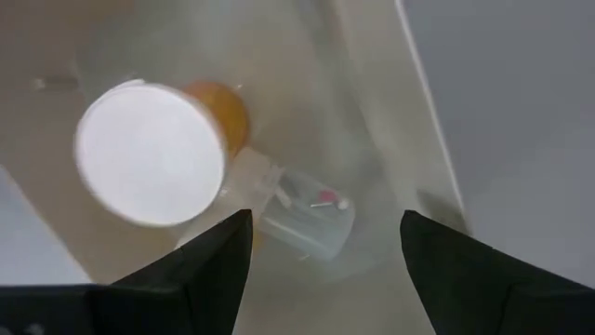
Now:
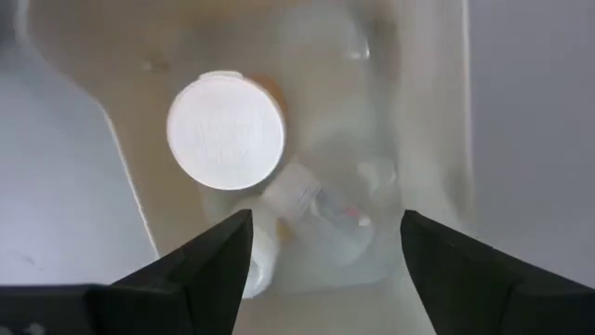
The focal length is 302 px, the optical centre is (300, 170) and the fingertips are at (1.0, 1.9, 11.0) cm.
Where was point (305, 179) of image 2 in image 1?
[260, 166]
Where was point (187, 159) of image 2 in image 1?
[107, 188]
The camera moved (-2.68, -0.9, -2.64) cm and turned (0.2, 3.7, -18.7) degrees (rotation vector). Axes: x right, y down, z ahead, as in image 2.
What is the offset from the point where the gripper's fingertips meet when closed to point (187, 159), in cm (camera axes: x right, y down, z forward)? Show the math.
In image 1: (107, 188)
Lens distortion: small
With the camera's turn undone = (107, 188) rotated by (-0.2, -3.7, 18.7) degrees = (83, 121)
Disparity in x = 83 - 187 = -104 px
Pixels from centre = 83 - 300 = -217 px
Depth = (focal length · move right - pixels from centre · move ahead) / disparity = (302 · (-2.68) - (-217) · (-2.64)) / (-104) = (-809.36 - 572.88) / (-104) = -1382.24 / (-104) = 13.3 cm
Right of the camera = (x - centre x) · depth / focal length = (187 - 300) · 13.3 / 302 = -5.0 cm
Down from the camera = (y - centre y) · depth / focal length = (159 - 170) · 13.3 / 302 = -0.5 cm
Offset = (right, down, depth) - fingertips = (-5.0, -0.5, 13.3) - (1.0, 1.9, 11.0) = (-6.0, -2.4, 2.3) cm
Between the fingers? no
